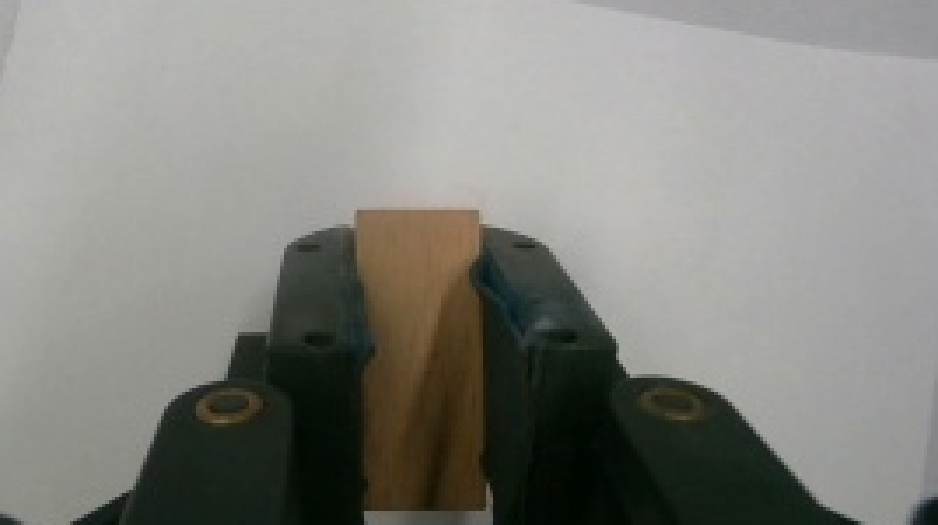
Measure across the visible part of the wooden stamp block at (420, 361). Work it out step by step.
True span ≈ 3.8 cm
Endpoints: (417, 210), (423, 508)
Apparent span = sqrt((423 - 417)^2 + (508 - 210)^2) = 298 px
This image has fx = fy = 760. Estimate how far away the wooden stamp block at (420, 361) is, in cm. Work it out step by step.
Depth = focal length * true span / apparent span = 760 * 3.8 / 298 = 9.7 cm
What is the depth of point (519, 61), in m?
0.114
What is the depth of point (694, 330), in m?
0.110
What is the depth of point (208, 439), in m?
0.071
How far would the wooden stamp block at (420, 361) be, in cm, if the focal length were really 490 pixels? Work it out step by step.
Depth = focal length * true span / apparent span = 490 * 3.8 / 298 = 6.2 cm
